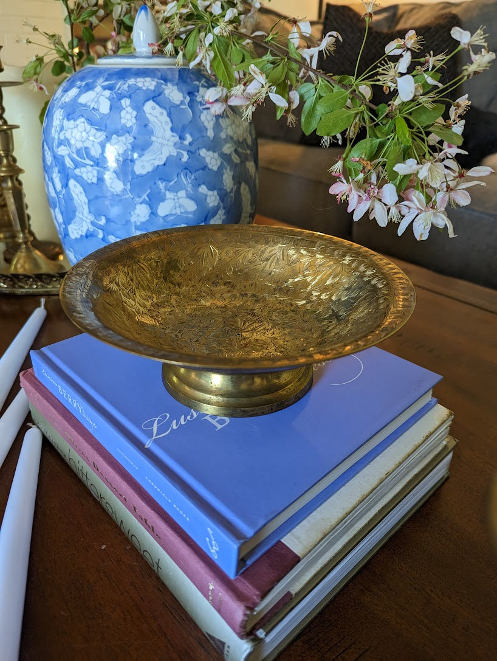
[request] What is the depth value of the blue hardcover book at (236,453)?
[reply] 16 in
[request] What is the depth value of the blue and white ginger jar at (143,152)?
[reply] 22 in
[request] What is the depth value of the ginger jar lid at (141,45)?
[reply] 23 in
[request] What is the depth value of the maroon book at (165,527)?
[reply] 15 in
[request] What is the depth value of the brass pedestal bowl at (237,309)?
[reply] 20 in
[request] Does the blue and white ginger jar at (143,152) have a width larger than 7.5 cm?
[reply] Yes
